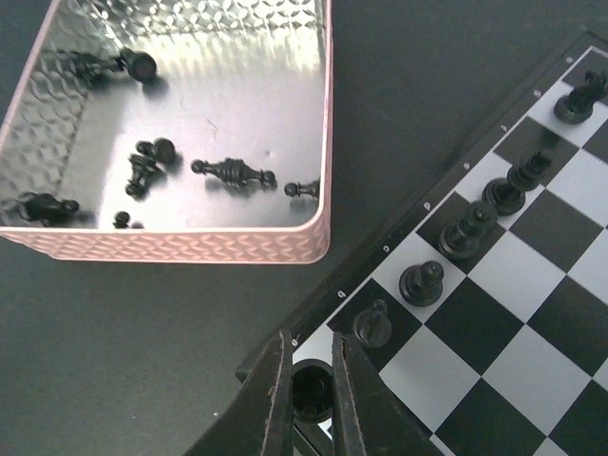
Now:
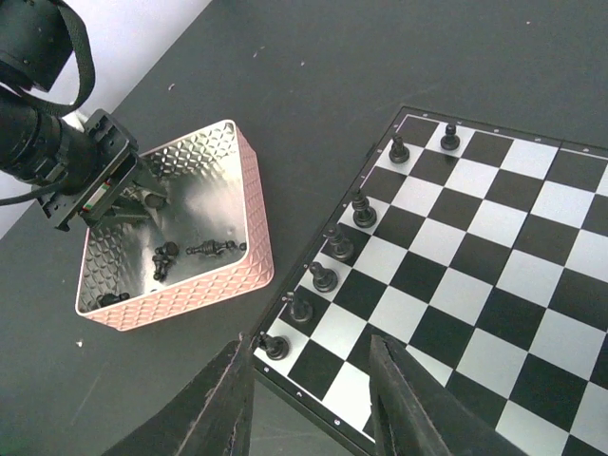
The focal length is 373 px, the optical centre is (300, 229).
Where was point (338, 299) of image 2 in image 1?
[435, 323]
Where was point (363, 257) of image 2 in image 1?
[488, 264]
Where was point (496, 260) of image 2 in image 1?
out of view
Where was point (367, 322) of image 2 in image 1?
[479, 377]
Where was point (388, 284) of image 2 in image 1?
[524, 322]
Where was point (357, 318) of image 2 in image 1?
[463, 364]
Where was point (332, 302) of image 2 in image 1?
[423, 324]
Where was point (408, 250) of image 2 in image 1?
[566, 274]
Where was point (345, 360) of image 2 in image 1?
[433, 432]
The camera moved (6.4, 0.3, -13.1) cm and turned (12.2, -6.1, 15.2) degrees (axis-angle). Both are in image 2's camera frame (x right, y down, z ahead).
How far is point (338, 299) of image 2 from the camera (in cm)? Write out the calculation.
Match in image 1: (435, 323)
Lens distortion: small
Corrected for the turn = (435, 323) rotated by (-12.2, 6.1, -15.2) degrees = (528, 369)
Disparity in x = 528 - 338 = 190 px
Pixels from centre = 528 - 300 = 228 px
Depth = (focal length × move right - pixels from centre × move ahead) / disparity = (373 × 6.4 - 228 × (-13.1)) / 190 = (2387.2 - (-2986.8)) / 190 = 5374 / 190 = 28.3 cm
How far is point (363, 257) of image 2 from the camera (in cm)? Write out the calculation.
Match in image 1: (488, 264)
Lens distortion: small
Corrected for the turn = (488, 264) rotated by (-12.2, 6.1, -15.2) degrees = (561, 289)
Disparity in x = 561 - 363 = 198 px
Pixels from centre = 561 - 300 = 261 px
Depth = (focal length × move right - pixels from centre × move ahead) / disparity = (373 × 6.4 - 261 × (-13.1)) / 198 = (2387.2 - (-3419.1)) / 198 = 5806.3 / 198 = 29.3 cm
